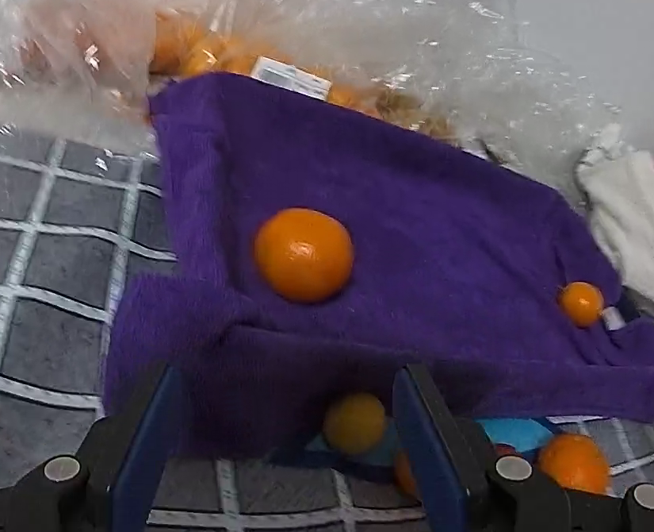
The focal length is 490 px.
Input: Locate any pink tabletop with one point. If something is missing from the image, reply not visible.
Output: not visible
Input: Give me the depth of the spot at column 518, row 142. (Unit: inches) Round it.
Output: around 19 inches
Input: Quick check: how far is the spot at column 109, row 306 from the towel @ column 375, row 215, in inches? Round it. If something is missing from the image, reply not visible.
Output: around 7 inches
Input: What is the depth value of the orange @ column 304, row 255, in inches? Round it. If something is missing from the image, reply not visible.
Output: around 8 inches
